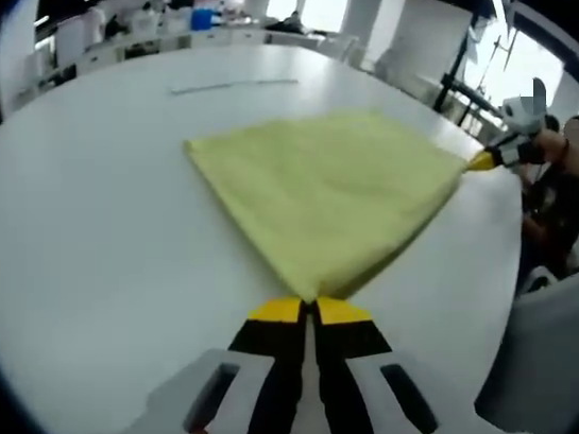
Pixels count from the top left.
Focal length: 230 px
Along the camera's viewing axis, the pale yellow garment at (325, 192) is 19.6 centimetres out.
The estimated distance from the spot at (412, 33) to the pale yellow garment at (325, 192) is 508.4 centimetres.
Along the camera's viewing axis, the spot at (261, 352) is 7.1 centimetres out.
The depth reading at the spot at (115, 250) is 13.2 centimetres.
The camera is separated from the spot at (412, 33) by 286.0 centimetres.
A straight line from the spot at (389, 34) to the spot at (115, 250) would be 488.0 centimetres long.
